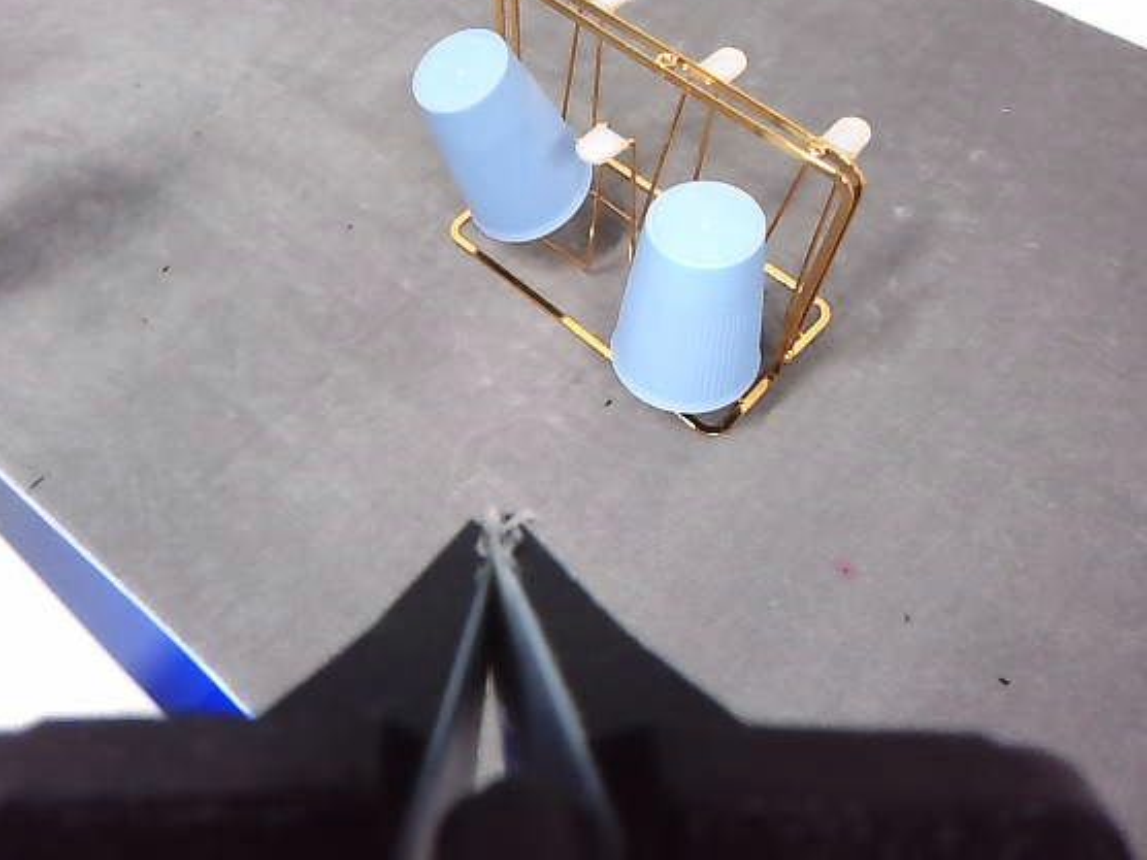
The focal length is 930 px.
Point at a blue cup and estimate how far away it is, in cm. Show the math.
Position in the image: (502, 137)
Edges: (445, 162), (553, 106)
Size in the image = √((553 - 445)² + (162 - 106)²) = 122 px
Real size ≈ 6.3 cm
Distance = focal length × real size / size in the image = 930 × 6.3 / 122 = 48.0 cm
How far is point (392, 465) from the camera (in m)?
0.53
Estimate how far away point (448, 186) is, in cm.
64.0
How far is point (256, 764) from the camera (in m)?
0.05
